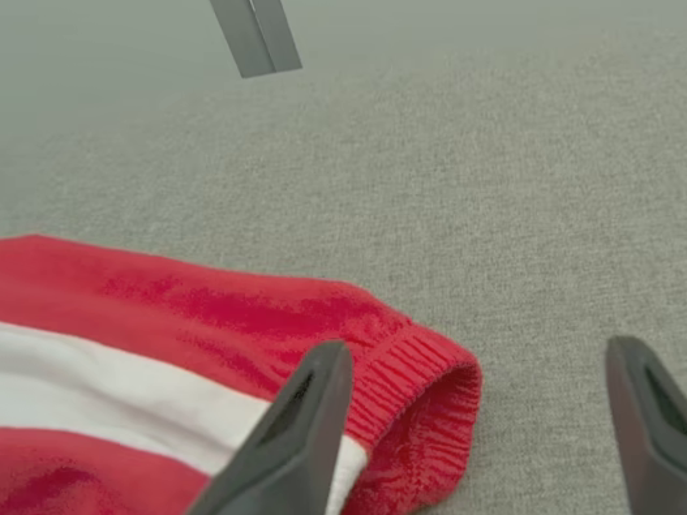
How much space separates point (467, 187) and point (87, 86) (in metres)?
0.657

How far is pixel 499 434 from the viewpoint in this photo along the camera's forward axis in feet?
0.563

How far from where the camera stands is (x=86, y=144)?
1.292ft

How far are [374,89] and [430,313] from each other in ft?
0.620

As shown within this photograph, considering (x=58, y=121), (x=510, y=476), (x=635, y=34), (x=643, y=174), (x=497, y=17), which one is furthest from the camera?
(x=497, y=17)

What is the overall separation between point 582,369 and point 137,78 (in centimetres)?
71.2

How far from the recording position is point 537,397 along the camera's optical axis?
0.580 feet

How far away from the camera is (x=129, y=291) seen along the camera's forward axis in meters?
0.183

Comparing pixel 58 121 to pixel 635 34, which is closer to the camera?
pixel 635 34

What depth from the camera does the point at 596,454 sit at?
0.523 feet

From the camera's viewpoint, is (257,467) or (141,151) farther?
(141,151)

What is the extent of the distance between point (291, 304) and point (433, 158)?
0.135m

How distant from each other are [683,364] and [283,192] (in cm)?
18.3

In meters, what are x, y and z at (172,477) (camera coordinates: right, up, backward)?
(-0.034, -0.044, -0.132)

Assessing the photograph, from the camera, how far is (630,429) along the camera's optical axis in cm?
8.5

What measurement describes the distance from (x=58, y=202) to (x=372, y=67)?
0.616 feet

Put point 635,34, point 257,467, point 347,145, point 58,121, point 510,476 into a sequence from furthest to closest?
1. point 58,121
2. point 635,34
3. point 347,145
4. point 510,476
5. point 257,467

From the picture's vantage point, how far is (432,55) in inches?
15.28

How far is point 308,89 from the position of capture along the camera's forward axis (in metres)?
0.389

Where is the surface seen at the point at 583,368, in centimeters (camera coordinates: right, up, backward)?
(7.1, -3.3, -17.9)

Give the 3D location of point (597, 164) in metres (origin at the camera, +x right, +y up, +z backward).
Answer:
(0.103, 0.038, -0.251)

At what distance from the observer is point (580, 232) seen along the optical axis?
0.222 meters

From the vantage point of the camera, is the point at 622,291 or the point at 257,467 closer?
the point at 257,467
